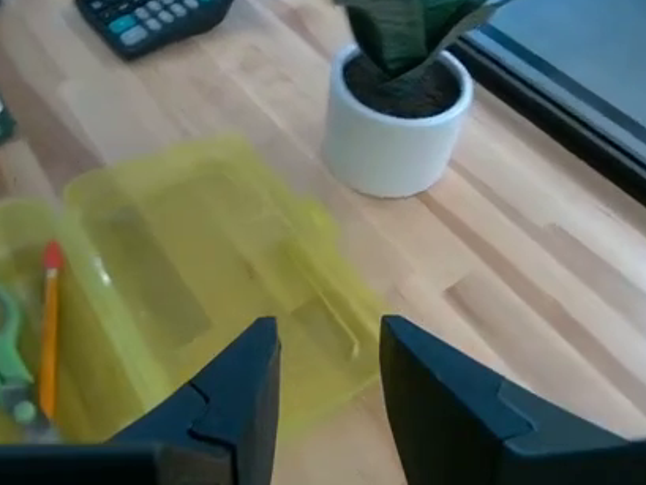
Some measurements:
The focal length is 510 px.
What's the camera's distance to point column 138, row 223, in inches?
Point column 138, row 223 sits 13.9 inches from the camera.
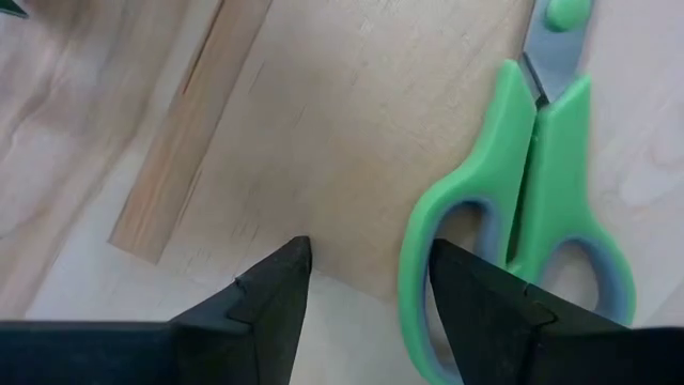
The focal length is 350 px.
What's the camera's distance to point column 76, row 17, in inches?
Point column 76, row 17 sits 3.6 inches from the camera.
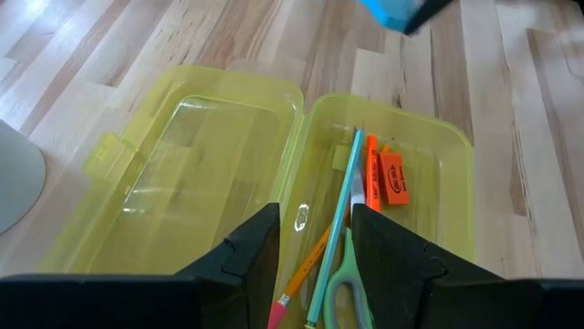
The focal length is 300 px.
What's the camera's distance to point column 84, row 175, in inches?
Point column 84, row 175 sits 9.3 inches from the camera.
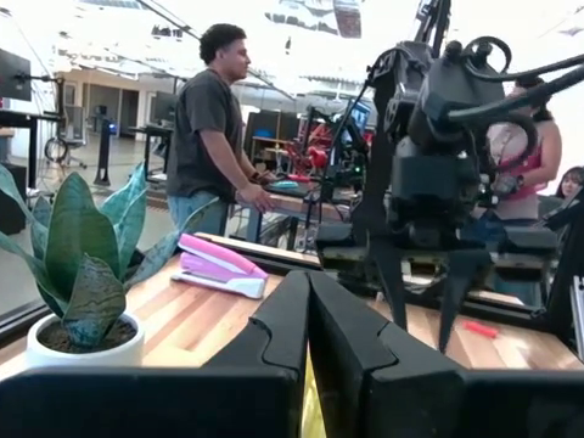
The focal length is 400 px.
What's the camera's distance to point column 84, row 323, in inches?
Point column 84, row 323 sits 12.3 inches from the camera.
